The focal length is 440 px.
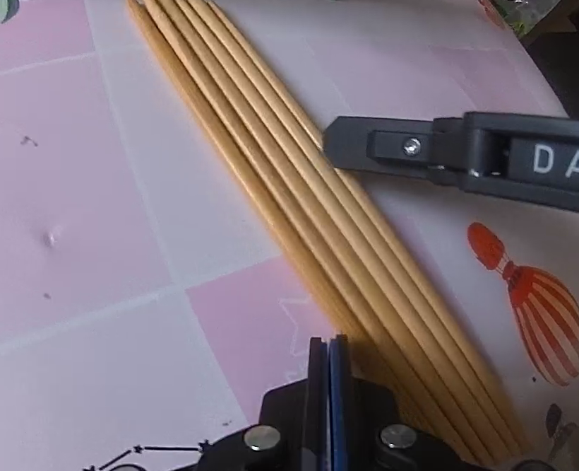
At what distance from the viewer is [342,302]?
0.136 meters

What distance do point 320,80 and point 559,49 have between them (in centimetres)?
281.5

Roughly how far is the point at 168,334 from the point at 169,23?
0.417 feet

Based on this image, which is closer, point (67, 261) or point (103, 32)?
point (67, 261)

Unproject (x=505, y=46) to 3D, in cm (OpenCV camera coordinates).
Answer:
(17.5, -15.9, 30.3)

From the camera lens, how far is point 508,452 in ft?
0.438

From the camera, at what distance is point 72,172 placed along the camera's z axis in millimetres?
124

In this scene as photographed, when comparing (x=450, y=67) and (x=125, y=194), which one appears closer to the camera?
(x=125, y=194)

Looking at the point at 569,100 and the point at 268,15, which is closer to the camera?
the point at 268,15

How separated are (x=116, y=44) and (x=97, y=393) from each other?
0.426ft

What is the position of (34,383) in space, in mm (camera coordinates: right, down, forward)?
(-67, 38, 94)

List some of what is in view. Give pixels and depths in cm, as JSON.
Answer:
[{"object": "pink bench", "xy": [3, 169], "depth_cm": 11.5}]

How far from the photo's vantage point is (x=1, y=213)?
0.109 metres

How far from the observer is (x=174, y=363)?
0.112 metres

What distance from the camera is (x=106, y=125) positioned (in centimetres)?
13.6

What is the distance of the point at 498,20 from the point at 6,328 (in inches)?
16.07

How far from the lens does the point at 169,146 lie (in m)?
0.142

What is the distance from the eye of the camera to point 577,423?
0.523 feet
